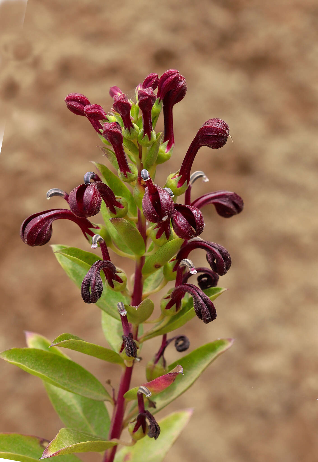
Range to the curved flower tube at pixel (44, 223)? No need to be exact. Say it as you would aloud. Seven inches.
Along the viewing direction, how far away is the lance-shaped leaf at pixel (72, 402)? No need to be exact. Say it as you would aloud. Eight inches.
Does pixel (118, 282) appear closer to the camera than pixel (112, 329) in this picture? Yes.
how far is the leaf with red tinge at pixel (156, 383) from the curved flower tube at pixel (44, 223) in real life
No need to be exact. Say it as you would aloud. Two inches.
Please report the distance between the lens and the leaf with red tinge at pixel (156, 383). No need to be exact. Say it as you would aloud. Seven inches.
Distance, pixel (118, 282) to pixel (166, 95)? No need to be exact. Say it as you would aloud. Two inches.
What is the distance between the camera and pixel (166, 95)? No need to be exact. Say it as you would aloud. Seven inches.
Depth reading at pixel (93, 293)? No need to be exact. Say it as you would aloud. Six inches.
